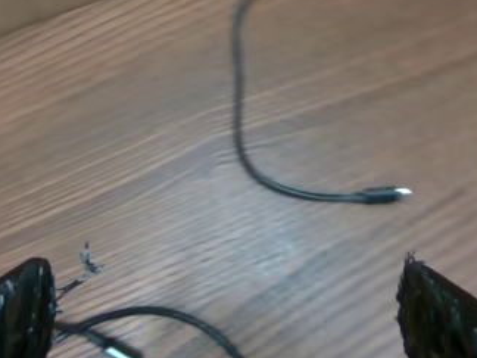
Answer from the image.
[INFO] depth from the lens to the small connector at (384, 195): 32.7 cm
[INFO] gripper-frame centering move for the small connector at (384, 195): right 10.3 cm, then down 12.0 cm
